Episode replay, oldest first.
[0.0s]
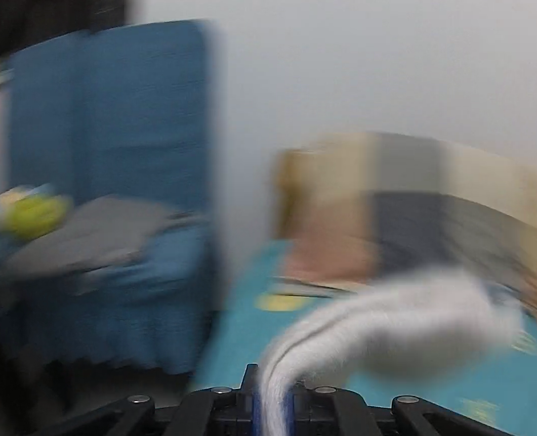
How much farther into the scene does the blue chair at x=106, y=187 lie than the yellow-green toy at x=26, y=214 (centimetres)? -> around 25.8 centimeters
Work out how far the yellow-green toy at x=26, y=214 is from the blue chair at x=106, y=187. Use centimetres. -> around 28.4 centimeters
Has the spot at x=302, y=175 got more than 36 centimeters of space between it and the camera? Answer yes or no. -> yes
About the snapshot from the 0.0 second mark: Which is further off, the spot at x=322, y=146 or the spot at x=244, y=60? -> the spot at x=244, y=60
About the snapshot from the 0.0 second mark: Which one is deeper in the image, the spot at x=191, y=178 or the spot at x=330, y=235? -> the spot at x=191, y=178
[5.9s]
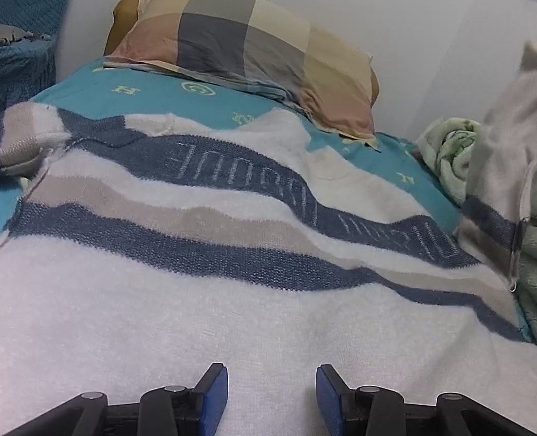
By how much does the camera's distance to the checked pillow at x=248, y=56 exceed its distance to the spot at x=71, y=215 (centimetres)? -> around 65.9 centimeters
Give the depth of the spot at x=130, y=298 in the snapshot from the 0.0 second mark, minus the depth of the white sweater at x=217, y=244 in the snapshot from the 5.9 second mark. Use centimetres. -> 42.1 centimeters
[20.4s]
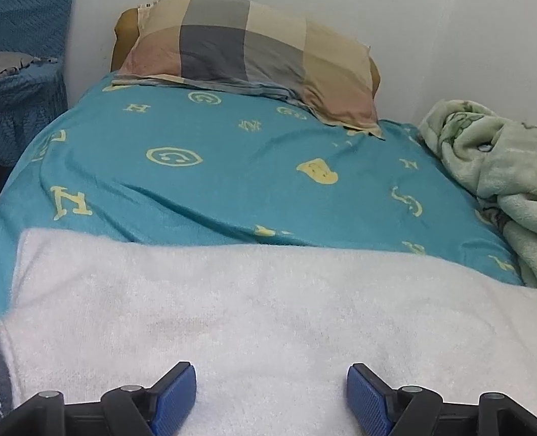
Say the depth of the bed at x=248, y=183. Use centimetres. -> around 46.8 centimeters
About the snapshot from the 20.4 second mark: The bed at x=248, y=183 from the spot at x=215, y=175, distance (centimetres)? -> around 4.2 centimeters
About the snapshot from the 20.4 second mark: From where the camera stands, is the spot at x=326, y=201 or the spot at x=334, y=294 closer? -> the spot at x=334, y=294
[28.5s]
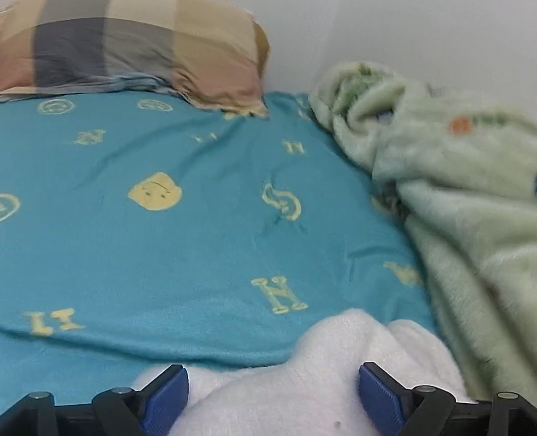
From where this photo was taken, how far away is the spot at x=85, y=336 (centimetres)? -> around 25.3 centimeters
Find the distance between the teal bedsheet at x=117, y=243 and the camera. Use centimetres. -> around 36.9 centimeters
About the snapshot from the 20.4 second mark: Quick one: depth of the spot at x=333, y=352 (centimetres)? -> around 16.2 centimeters
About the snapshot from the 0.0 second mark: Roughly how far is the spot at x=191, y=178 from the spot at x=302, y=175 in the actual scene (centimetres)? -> around 32.9 centimeters
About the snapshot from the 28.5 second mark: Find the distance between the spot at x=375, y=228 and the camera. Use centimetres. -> around 54.7 centimeters
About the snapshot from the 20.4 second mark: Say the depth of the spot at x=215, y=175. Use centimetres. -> around 46.7 centimeters
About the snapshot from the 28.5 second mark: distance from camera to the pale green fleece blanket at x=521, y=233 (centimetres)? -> around 31.6 centimeters
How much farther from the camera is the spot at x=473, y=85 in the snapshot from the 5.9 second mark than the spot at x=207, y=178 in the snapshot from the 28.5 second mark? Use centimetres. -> 51.3 centimeters
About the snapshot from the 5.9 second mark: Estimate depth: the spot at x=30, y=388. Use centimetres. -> around 11.5 centimeters
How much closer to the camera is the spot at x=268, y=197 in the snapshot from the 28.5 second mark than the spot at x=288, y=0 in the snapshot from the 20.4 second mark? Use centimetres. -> 55.4 centimeters
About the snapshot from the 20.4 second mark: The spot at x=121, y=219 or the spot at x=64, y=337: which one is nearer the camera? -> the spot at x=64, y=337
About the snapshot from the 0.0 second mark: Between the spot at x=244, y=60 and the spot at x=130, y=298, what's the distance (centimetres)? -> around 64.7 centimeters
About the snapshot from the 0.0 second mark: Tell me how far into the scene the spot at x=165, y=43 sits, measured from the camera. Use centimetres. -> around 91.8 centimeters
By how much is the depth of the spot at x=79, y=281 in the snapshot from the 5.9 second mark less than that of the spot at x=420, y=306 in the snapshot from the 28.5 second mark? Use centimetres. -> 23.6 centimeters
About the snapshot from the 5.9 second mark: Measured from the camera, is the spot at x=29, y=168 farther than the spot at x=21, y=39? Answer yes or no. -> no
